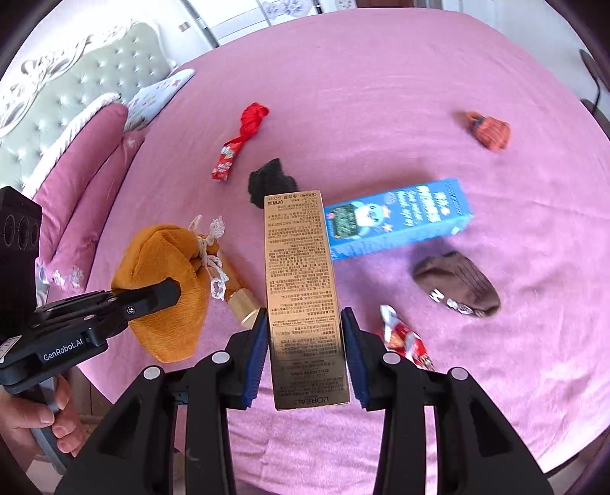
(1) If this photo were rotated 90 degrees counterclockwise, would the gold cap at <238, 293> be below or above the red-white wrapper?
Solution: below
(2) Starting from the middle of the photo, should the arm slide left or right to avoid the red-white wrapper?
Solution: left
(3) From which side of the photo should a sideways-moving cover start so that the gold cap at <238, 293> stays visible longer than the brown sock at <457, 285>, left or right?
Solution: right
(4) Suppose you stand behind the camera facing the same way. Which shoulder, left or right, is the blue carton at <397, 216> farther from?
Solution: left
